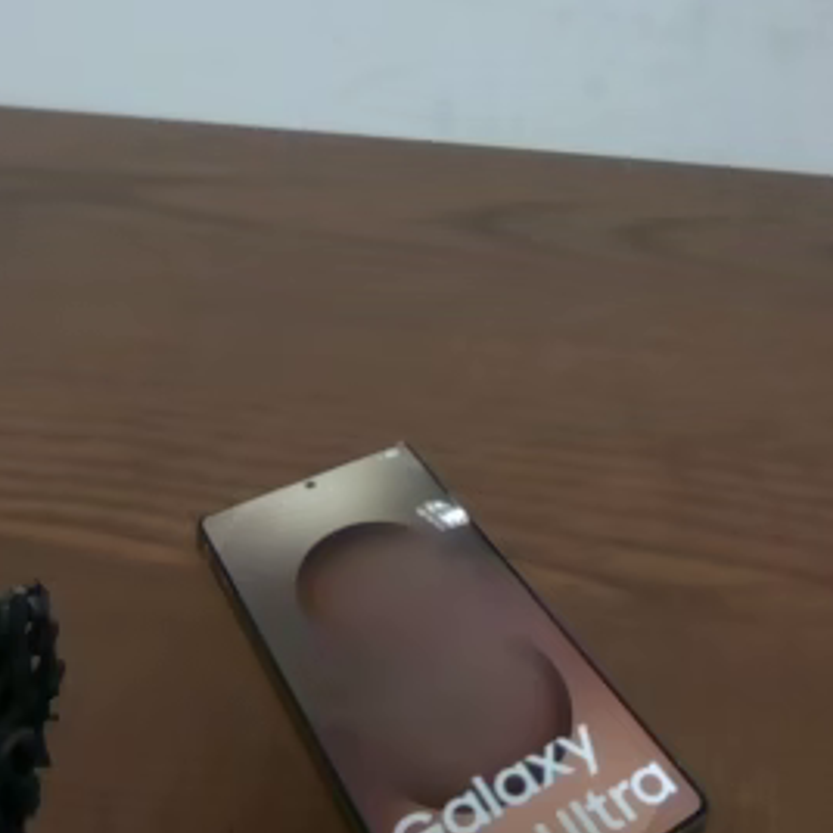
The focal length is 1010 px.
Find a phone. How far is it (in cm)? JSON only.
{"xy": [492, 759], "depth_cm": 25.7}
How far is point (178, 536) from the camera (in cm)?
32.5
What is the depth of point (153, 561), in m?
0.315
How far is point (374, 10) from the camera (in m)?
0.573
